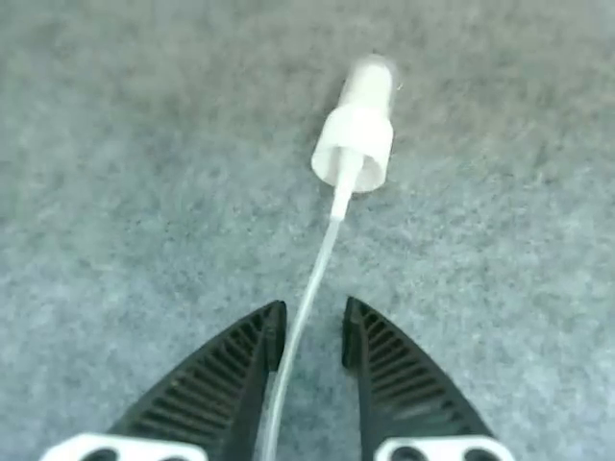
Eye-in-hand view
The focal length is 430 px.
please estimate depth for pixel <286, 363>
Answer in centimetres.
13.7 centimetres

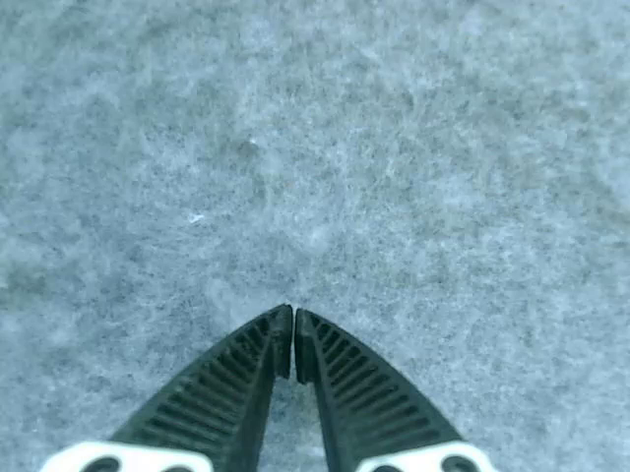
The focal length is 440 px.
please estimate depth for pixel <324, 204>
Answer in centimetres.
13.7 centimetres

